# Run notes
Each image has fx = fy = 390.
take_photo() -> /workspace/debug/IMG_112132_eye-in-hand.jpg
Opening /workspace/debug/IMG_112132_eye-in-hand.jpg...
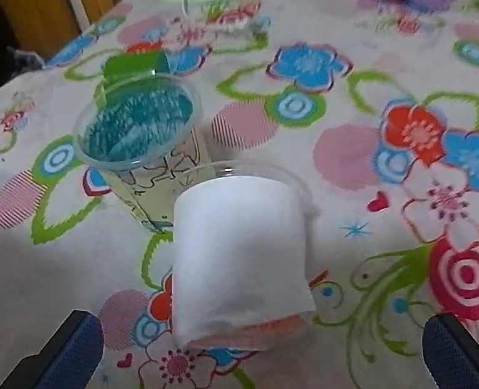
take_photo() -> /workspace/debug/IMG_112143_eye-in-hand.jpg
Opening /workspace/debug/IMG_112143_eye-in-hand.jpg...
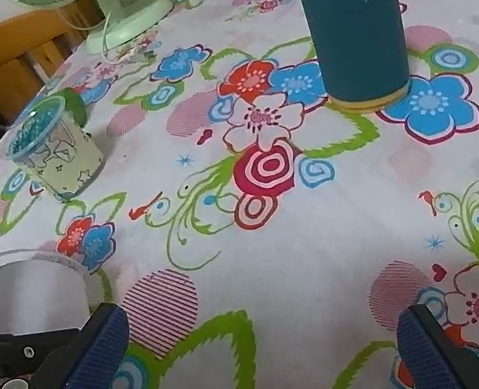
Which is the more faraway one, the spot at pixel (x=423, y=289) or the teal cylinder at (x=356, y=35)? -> The teal cylinder at (x=356, y=35)
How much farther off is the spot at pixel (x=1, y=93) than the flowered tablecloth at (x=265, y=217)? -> 0.719 metres
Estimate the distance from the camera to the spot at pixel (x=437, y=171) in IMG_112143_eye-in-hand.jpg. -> 0.211 metres
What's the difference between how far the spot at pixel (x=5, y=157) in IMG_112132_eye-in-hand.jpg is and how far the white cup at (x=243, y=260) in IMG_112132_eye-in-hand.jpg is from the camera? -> 0.167 metres
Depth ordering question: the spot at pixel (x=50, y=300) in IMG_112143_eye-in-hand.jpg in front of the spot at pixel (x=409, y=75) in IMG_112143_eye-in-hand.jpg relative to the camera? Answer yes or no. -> Yes
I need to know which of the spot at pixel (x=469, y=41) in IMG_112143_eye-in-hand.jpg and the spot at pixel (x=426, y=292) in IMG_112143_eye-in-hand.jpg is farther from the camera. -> The spot at pixel (x=469, y=41) in IMG_112143_eye-in-hand.jpg
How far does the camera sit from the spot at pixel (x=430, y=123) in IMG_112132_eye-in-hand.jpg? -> 0.274 metres
